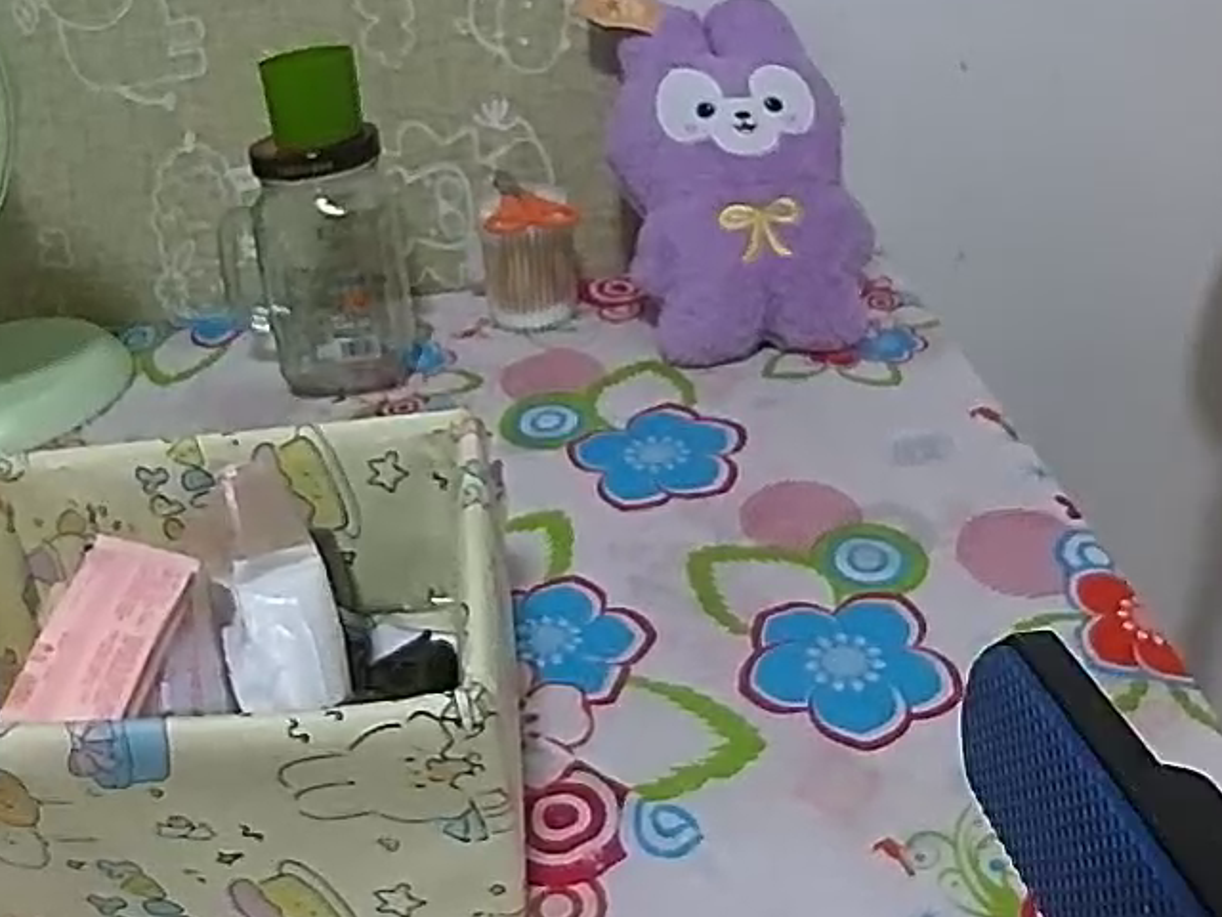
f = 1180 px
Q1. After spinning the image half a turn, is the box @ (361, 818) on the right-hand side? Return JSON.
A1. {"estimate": "yes"}

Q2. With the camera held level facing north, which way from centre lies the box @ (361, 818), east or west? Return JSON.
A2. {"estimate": "west"}

